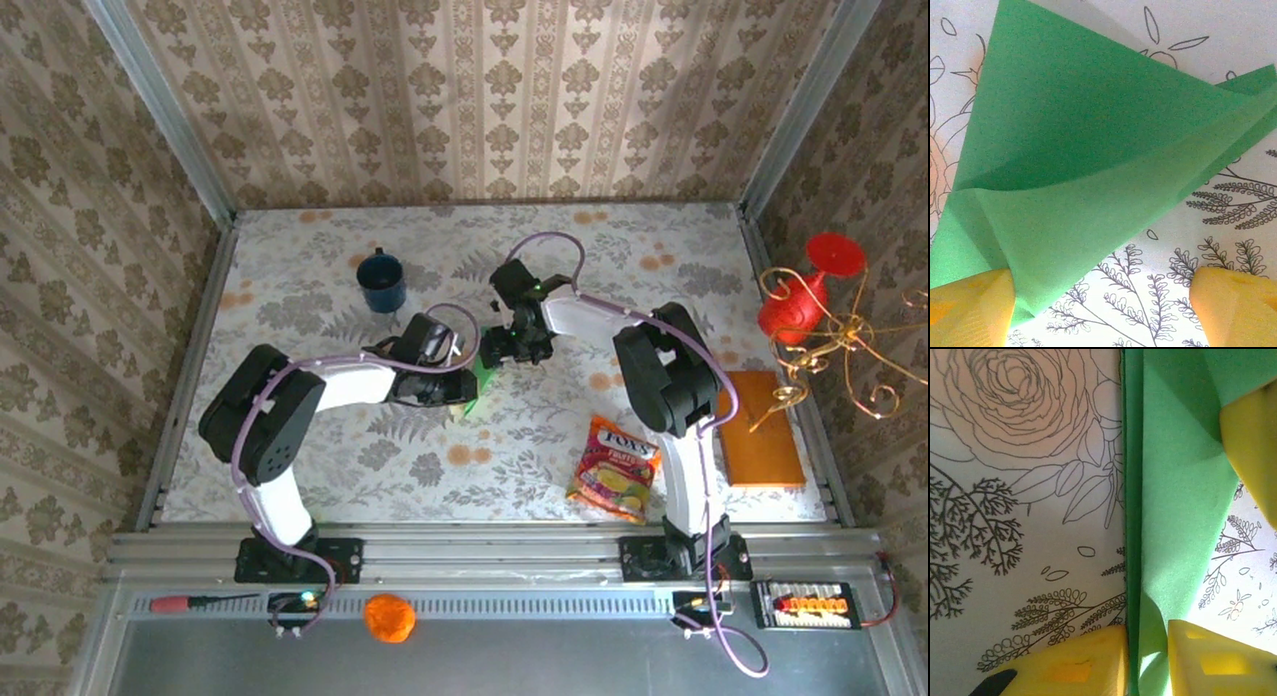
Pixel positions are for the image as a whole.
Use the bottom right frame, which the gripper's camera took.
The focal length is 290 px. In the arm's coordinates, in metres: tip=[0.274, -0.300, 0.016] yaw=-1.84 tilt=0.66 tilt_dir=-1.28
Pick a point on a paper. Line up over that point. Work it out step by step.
Paper: at (1178, 499)
Spot straight below the gripper: (1143, 633)
Gap right in the picture ≈ 0.012 m
Gap up in the picture ≈ 0.043 m
Picture right, in the arm's axes = (cos(yaw), sin(yaw)) = (cos(-1.84), sin(-1.84)) = (-0.266, -0.964)
Picture up, in the arm's axes = (-sin(yaw), cos(yaw)) = (0.964, -0.266)
Move = gap right × picture right + gap up × picture up = 0.012 × (-0.266, -0.964) + 0.043 × (0.964, -0.266) = (0.038, -0.023) m
Target = tip + move = (0.274, -0.300) + (0.038, -0.023) = (0.312, -0.323) m
Distance to move = √(0.038² + (-0.023)²) = 0.044 m
Lined up already (within 0.02 m)? 0.044 ≥ 0.02, so no
